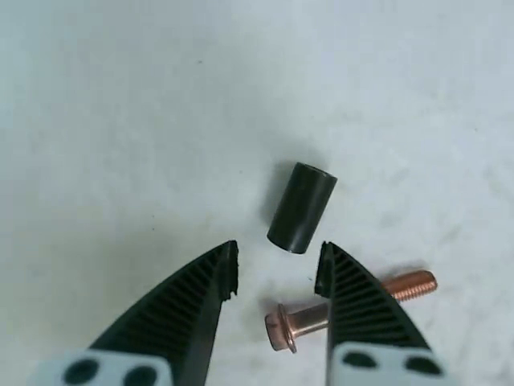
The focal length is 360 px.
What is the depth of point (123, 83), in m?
0.16
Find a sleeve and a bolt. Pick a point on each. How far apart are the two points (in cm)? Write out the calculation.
Sleeve: at (302, 207), depth ≈ 14.5 cm
Bolt: at (299, 320), depth ≈ 15.6 cm
Gap across the image ≈ 4.9 cm
Depth gap = 15.6 - 14.5 = 1.1 cm
Straight-line distance = √(gap across the image² + depth gap²) = √(4.9² + 1.1²) = 5.0 cm
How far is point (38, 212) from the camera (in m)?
0.17
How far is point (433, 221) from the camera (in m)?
0.16
